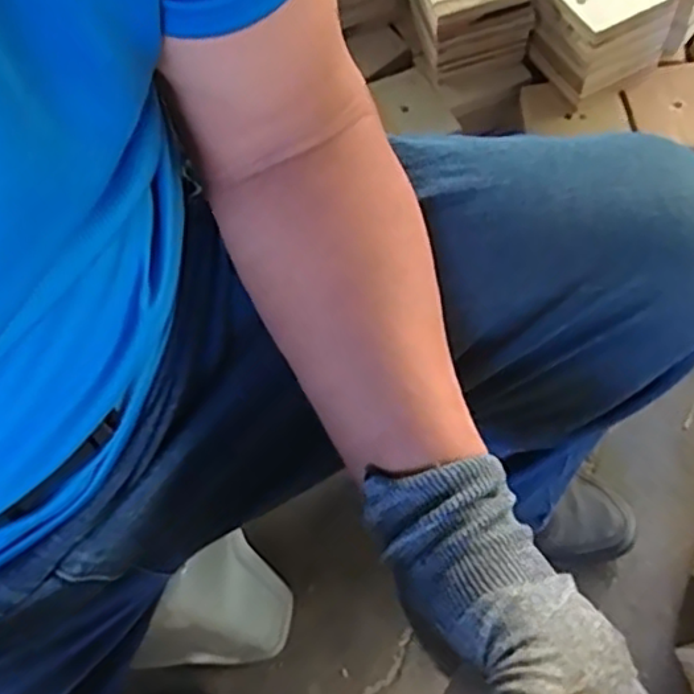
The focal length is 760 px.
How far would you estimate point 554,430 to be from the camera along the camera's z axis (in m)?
0.471

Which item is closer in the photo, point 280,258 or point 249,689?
point 280,258

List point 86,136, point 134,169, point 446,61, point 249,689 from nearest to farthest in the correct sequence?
point 86,136
point 134,169
point 446,61
point 249,689

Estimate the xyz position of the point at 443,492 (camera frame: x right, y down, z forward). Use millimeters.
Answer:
(44, 67, 350)

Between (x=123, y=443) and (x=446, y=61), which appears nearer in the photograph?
(x=123, y=443)

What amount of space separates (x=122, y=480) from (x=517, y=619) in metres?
0.193

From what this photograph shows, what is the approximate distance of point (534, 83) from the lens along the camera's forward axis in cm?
71.1

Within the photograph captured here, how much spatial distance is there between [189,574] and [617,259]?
0.375 meters

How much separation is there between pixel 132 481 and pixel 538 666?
20.3 centimetres

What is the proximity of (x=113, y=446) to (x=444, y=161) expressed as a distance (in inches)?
9.23

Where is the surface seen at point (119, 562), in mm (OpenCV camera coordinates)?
(-113, 107, 390)

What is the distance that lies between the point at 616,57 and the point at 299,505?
1.828 feet

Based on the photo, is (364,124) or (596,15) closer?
(364,124)

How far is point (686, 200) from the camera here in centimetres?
39.7

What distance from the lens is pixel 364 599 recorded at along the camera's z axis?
81.1 cm

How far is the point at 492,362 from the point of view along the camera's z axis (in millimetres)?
425

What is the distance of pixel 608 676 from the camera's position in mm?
335

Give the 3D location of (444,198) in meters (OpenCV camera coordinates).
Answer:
(0.055, -0.083, 0.421)

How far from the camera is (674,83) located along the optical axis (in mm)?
689

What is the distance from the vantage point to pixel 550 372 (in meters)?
0.435

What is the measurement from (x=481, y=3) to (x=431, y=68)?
0.313 feet

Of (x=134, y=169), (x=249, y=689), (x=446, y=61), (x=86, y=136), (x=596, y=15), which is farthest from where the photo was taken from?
(x=249, y=689)

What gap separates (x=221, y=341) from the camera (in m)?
0.424
